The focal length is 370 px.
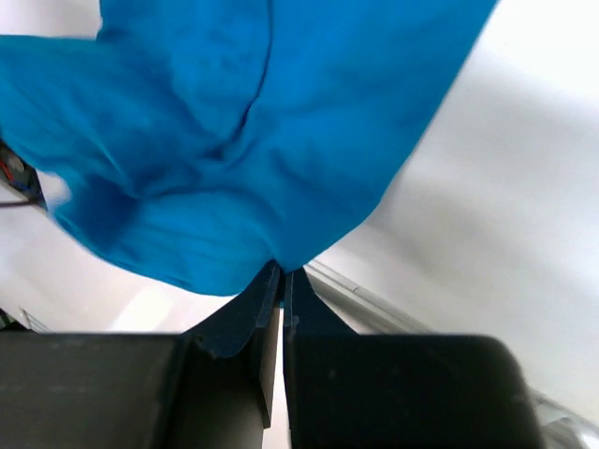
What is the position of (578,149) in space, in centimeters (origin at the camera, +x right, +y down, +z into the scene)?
(11.7, -3.4, 15.2)

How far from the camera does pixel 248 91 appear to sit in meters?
0.203

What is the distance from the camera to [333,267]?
0.846ft

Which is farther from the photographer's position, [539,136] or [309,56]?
[309,56]

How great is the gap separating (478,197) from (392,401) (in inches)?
6.88

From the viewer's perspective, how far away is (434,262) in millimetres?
216

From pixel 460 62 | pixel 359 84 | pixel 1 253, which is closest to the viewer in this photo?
pixel 460 62

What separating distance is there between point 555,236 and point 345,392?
0.614 ft

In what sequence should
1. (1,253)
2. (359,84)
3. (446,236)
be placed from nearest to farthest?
1. (359,84)
2. (446,236)
3. (1,253)

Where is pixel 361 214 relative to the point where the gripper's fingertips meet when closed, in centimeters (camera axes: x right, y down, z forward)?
(4.2, -2.5, 6.1)

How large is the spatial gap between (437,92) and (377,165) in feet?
0.153

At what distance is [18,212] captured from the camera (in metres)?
0.475

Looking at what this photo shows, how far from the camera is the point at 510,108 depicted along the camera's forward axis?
0.155 metres

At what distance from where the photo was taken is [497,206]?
181 millimetres

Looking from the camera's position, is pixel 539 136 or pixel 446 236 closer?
pixel 539 136

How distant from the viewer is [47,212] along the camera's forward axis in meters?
0.429

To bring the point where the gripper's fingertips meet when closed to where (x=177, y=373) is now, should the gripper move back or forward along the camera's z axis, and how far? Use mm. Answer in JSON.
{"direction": "back", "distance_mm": 115}

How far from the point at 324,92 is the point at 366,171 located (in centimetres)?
4.7

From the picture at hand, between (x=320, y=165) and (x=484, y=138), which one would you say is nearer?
(x=484, y=138)

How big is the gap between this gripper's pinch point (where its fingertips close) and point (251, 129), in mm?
99

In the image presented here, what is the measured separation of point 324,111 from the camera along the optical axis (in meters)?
0.194

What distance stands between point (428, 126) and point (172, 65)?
0.142 metres

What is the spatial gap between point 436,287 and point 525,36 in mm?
139

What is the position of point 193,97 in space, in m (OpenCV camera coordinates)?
(-0.059, -0.073, 0.202)

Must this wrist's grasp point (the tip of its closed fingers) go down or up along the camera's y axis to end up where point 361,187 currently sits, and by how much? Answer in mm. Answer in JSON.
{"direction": "up", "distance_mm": 40}

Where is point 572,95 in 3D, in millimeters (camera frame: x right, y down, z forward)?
(108, -53, 143)

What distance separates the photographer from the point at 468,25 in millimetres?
146
